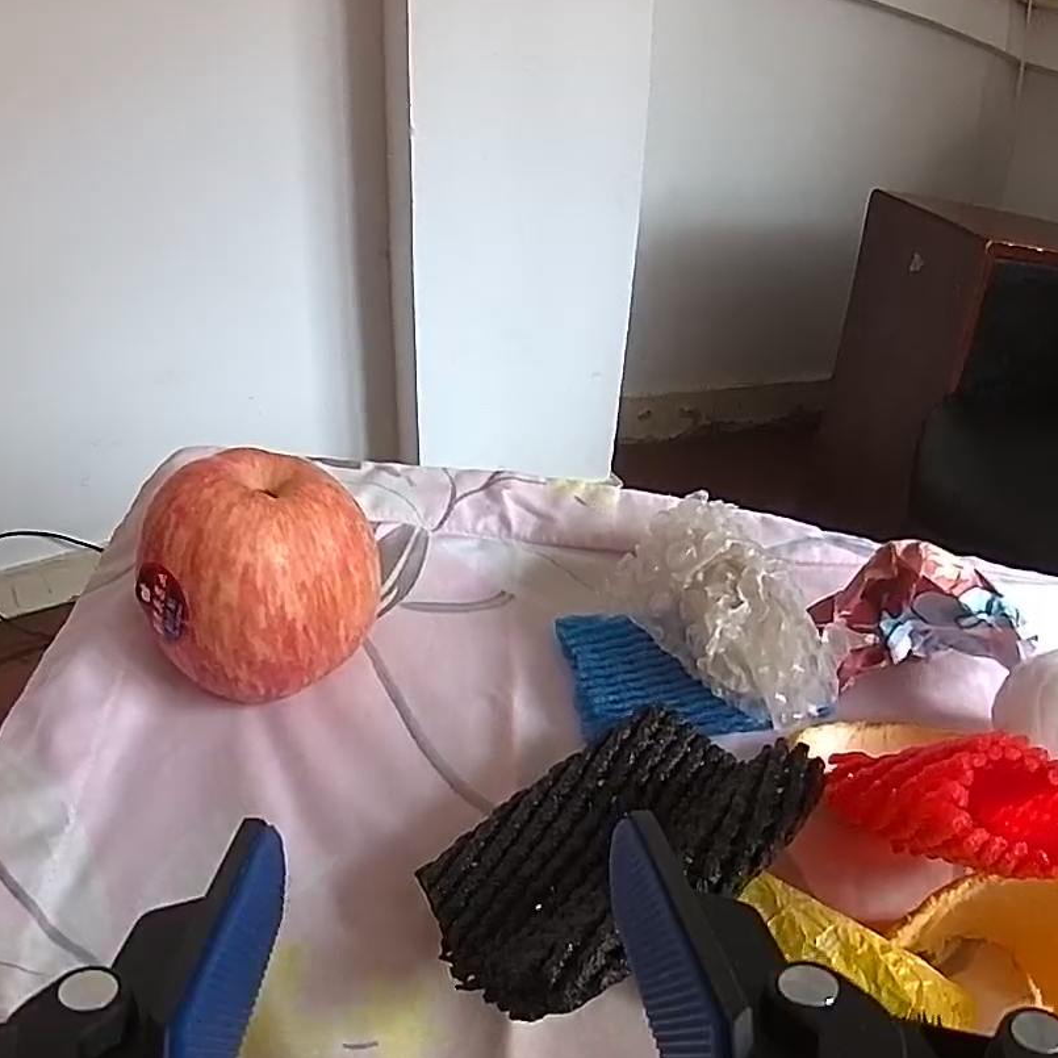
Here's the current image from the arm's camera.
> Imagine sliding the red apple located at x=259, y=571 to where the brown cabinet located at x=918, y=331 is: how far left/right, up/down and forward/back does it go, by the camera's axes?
58.5 centimeters right / 32.4 centimeters up / 53.7 centimeters forward
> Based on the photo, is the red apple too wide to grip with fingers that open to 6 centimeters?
yes
